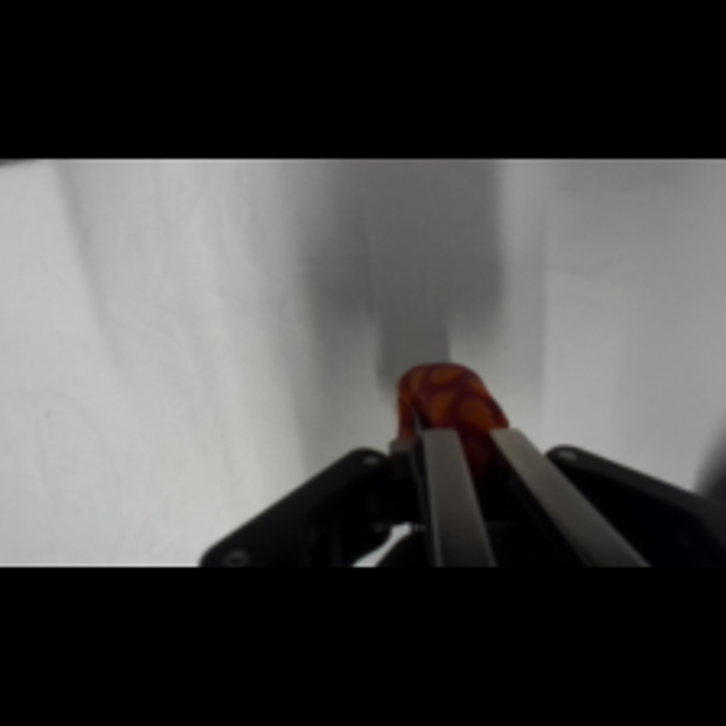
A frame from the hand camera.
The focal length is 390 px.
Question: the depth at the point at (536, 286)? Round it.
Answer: Looks like 20cm.

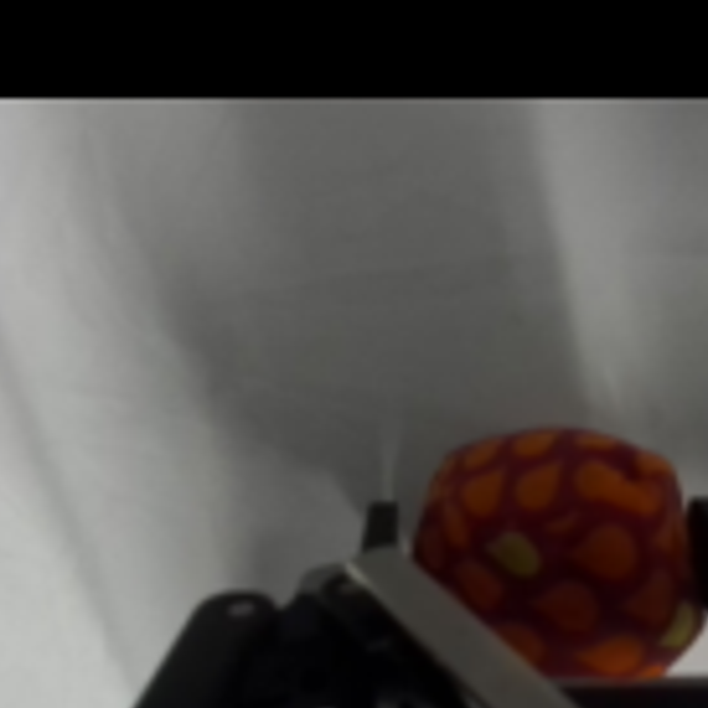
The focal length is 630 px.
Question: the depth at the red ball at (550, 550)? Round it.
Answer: Looks like 12cm.

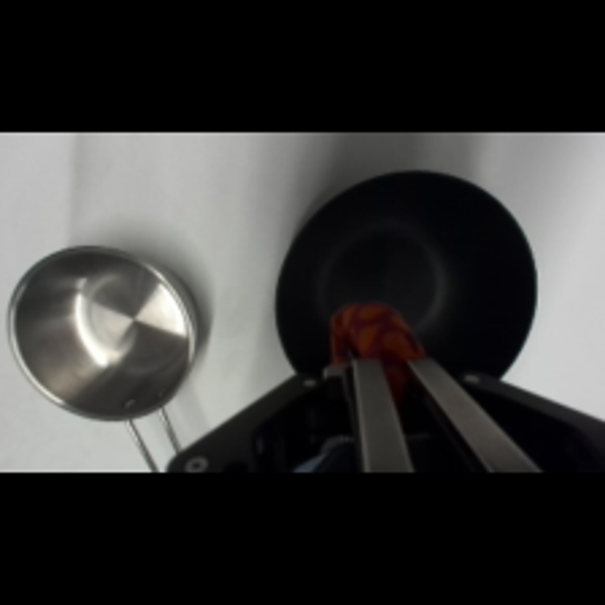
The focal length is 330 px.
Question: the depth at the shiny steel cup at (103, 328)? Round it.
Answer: Looks like 28cm.

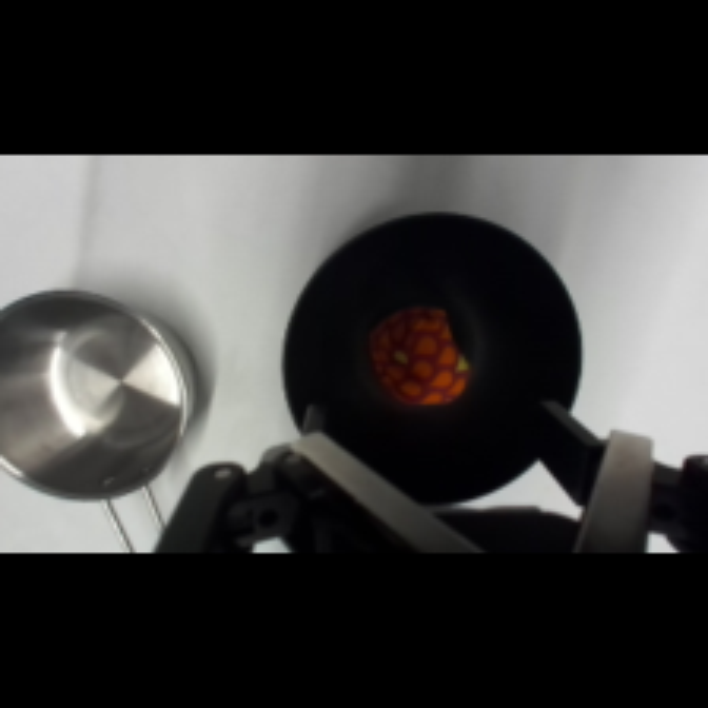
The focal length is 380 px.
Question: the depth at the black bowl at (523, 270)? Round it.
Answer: Looks like 22cm.

